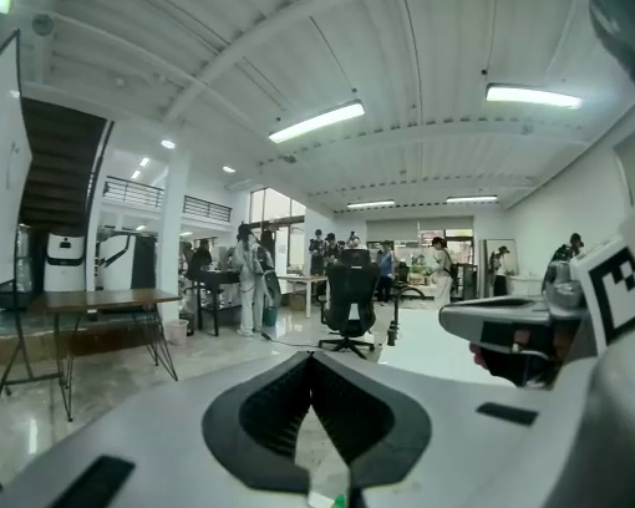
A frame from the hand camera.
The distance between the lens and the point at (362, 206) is 481 centimeters.
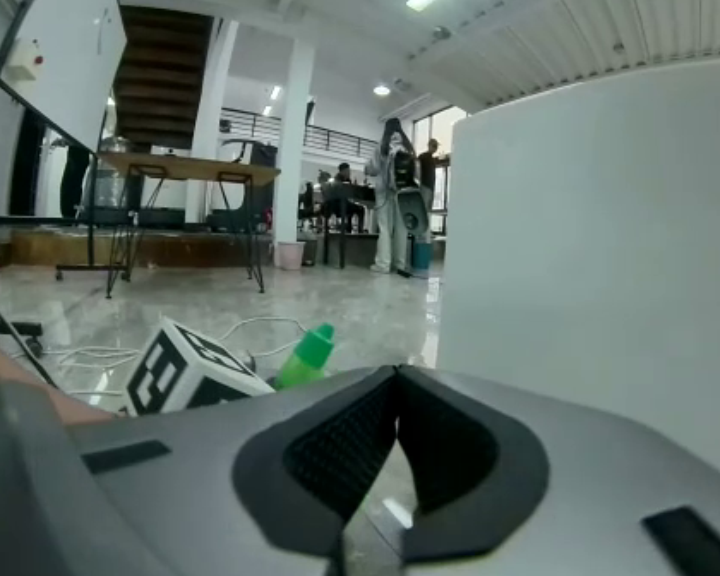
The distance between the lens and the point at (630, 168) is 13 centimeters.
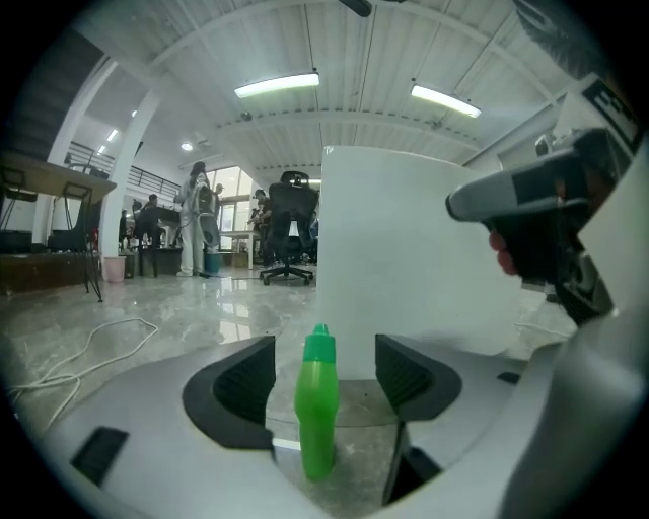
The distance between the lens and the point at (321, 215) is 32 centimeters.
